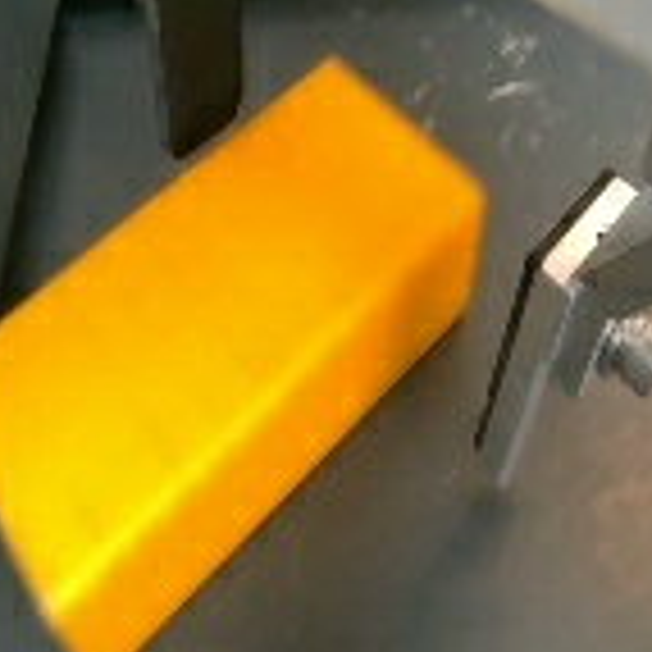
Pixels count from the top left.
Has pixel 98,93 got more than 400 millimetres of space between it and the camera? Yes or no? No
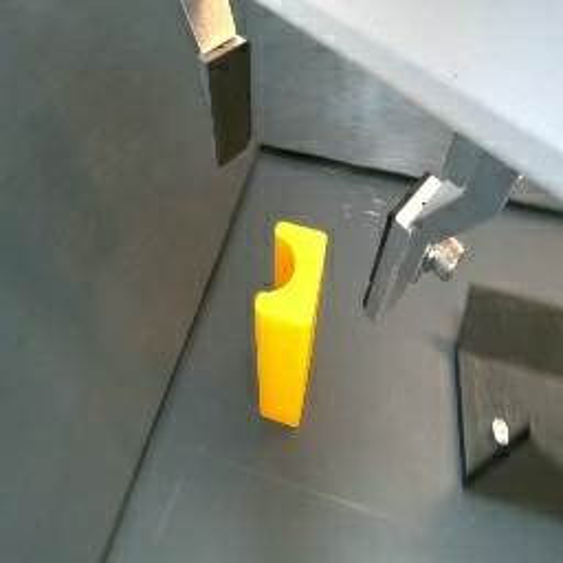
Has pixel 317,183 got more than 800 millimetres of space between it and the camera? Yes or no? No
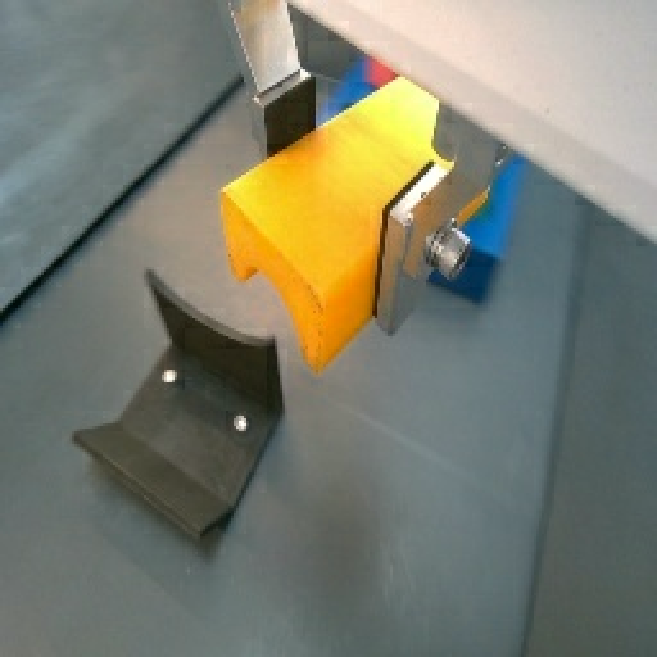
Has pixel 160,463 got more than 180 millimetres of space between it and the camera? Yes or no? Yes
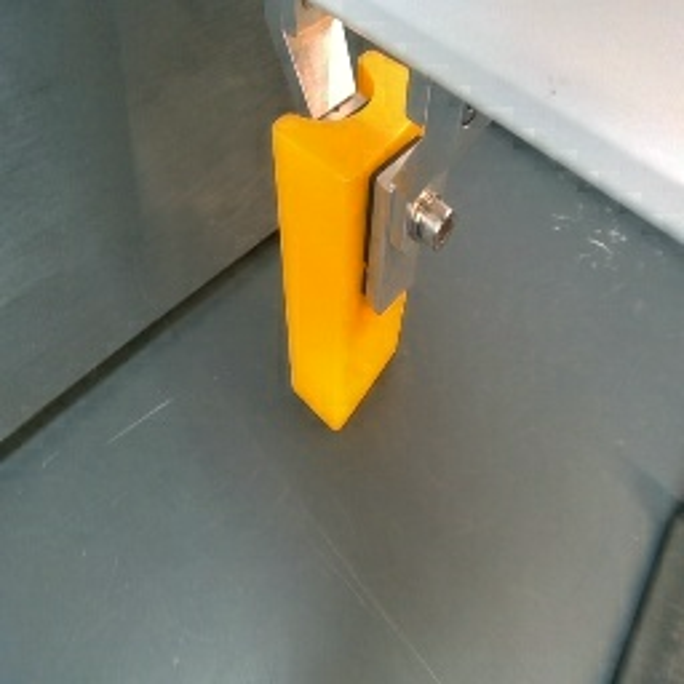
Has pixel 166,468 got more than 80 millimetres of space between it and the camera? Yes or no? Yes
